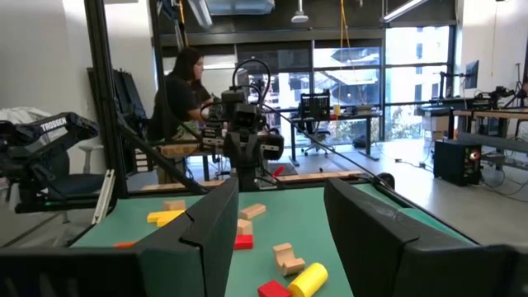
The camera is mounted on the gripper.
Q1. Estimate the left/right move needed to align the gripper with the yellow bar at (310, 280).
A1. Right 5.4 centimetres.

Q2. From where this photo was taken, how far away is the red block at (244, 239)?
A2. About 50.4 centimetres.

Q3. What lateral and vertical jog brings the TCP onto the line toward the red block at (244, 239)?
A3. Left 4.5 centimetres / down 28.2 centimetres.

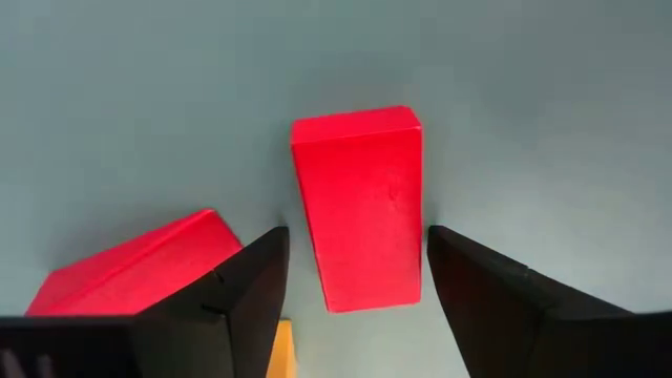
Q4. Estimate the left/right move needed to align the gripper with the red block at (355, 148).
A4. Left 0.5 centimetres.

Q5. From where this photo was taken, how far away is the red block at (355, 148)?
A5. About 8.3 centimetres.

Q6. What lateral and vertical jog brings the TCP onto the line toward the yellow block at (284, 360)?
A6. Left 2.8 centimetres / down 4.1 centimetres.

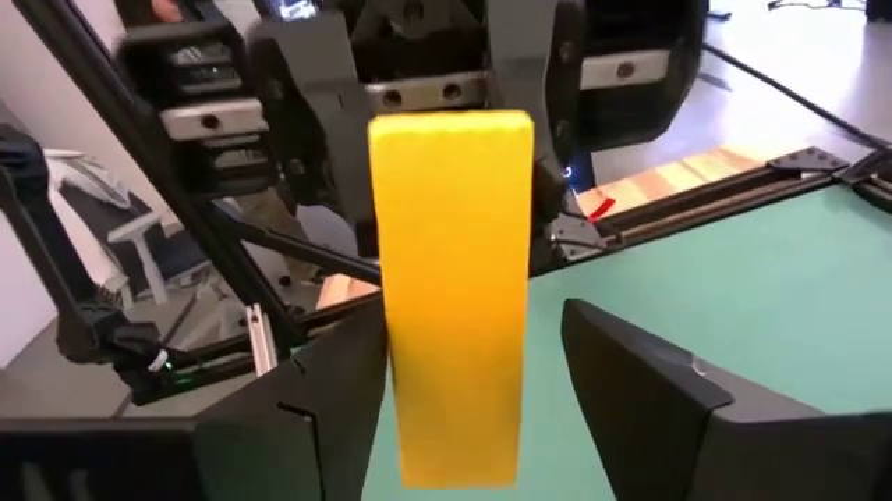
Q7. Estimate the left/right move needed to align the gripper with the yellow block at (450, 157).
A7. Left 0.9 centimetres.

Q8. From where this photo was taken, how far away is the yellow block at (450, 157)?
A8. About 8.0 centimetres.

